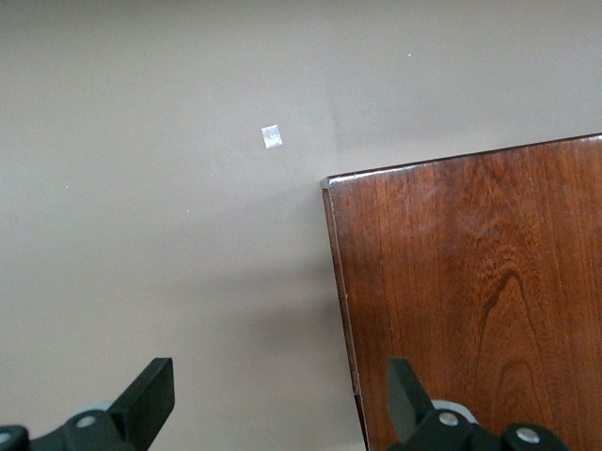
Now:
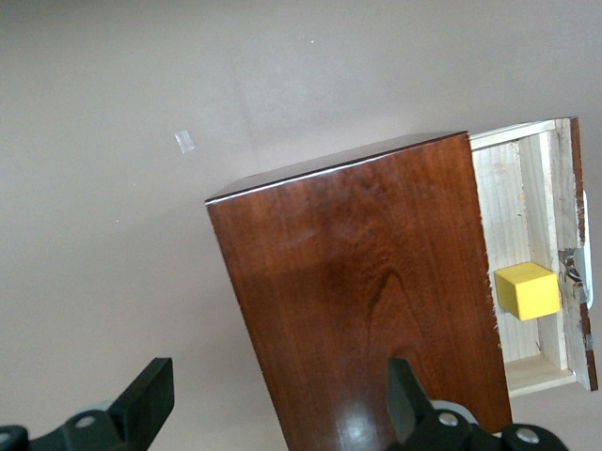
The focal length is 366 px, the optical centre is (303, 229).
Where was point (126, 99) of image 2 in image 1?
[219, 89]
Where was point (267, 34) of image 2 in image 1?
[367, 43]
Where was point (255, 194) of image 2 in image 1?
[382, 175]
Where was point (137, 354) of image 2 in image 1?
[183, 358]
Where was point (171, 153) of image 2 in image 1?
[255, 147]
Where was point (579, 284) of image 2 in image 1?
out of view
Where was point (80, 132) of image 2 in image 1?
[167, 118]
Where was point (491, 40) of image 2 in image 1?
[584, 70]
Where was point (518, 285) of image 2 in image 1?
out of view
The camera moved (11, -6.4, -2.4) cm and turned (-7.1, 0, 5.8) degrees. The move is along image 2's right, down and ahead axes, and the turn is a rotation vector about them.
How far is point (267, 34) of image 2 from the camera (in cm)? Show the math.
Same point in image 1: (367, 43)
Lens distortion: small
Corrected for the turn = (367, 43) rotated by (7.1, 0, -5.8) degrees = (349, -24)
Parallax in x = 349 - 267 = 82 px
Pixels from centre = 349 - 303 = 46 px
Depth = (focal length * move right - pixels from centre * move ahead) / parallax = (366 * 11 - 46 * (-2.4)) / 82 = (4026 - (-110.4)) / 82 = 4136.4 / 82 = 50.4 cm
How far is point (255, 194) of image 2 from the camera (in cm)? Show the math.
Same point in image 1: (382, 175)
Lens distortion: small
Corrected for the turn = (382, 175) rotated by (7.1, 0, -5.8) degrees = (376, 120)
Parallax in x = 376 - 255 = 121 px
Pixels from centre = 376 - 303 = 73 px
Depth = (focal length * move right - pixels from centre * move ahead) / parallax = (366 * 11 - 73 * (-2.4)) / 121 = (4026 - (-175.2)) / 121 = 4201.2 / 121 = 34.7 cm
